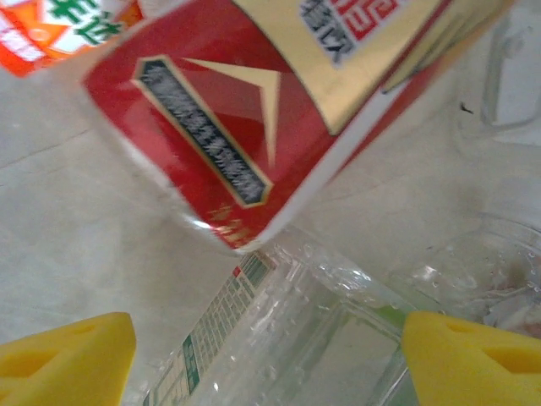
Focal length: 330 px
If this photo were converted to a disparity image with closer points shown lighter, which would be darker, the green-and-white printed label at pixel <215, 323> or the red-and-gold label at pixel <221, 110>?
the green-and-white printed label
Which direction should the red-and-gold label at pixel <221, 110> be pushed, away from the camera or toward the camera, so it ends up the same distance from the lens as the green-and-white printed label at pixel <215, 323>?
away from the camera
